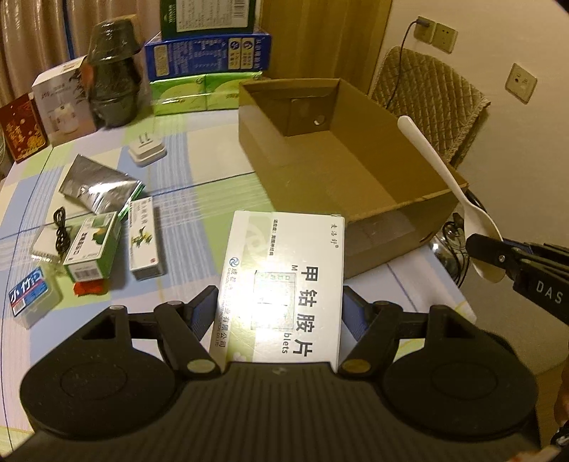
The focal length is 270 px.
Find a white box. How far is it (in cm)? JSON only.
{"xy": [279, 302], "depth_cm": 13.8}
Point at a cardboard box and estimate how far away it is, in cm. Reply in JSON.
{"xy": [235, 52], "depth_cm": 47.6}
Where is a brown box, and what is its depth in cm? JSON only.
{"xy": [323, 148], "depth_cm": 50.8}
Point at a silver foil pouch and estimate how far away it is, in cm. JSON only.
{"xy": [105, 189], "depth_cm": 33.9}
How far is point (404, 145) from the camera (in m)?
0.370
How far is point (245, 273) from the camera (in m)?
0.147
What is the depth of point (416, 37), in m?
0.638
